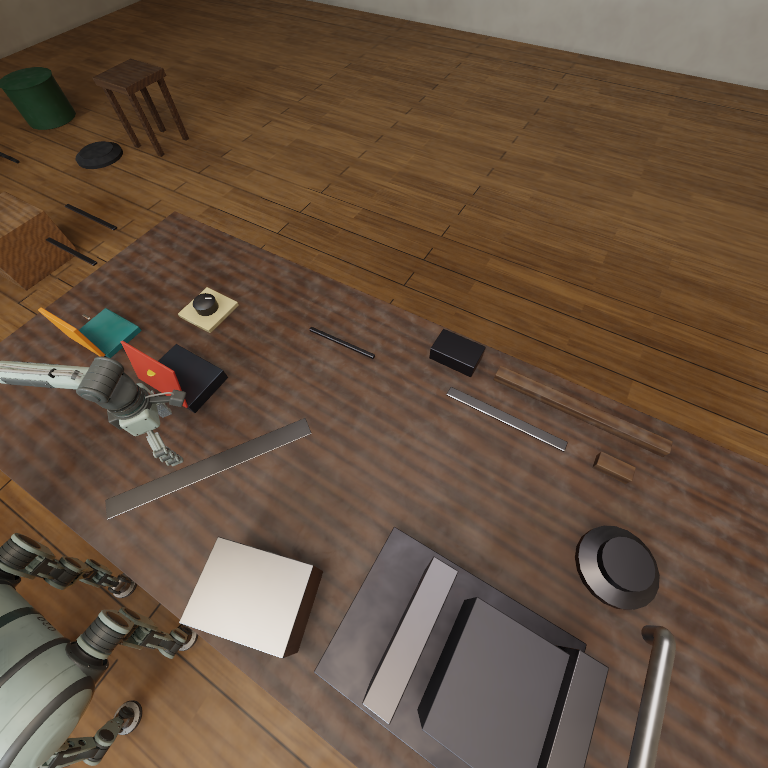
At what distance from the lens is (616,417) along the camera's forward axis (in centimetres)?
97.3

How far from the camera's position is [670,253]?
251.0cm

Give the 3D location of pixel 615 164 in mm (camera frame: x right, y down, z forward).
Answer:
(1789, -1696, 3021)

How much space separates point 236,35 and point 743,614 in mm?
6254

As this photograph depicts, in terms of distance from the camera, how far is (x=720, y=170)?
295.1 centimetres

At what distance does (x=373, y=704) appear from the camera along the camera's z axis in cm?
54.1

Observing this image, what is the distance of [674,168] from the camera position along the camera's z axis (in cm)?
297.7

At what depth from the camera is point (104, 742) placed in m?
1.176

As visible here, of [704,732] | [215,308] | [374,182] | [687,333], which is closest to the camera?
[704,732]

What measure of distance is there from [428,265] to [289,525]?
2.007m

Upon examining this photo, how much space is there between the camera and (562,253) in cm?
253.2

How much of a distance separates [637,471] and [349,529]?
0.695 metres

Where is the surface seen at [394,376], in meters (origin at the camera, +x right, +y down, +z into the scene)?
(0.029, -0.021, 1.084)

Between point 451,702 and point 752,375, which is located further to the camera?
point 752,375

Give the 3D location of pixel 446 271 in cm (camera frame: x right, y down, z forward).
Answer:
(39.5, -71.2, 247.3)

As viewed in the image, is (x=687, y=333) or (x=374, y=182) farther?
(x=374, y=182)

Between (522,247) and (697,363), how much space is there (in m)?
1.198

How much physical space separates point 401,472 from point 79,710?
0.946 meters

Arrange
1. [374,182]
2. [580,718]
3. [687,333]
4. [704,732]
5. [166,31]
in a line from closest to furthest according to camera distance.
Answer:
1. [580,718]
2. [704,732]
3. [687,333]
4. [374,182]
5. [166,31]

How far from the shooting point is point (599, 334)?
2.194 metres

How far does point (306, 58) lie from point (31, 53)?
3.114 metres

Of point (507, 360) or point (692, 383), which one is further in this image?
point (692, 383)

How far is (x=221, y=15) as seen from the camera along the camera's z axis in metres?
4.794
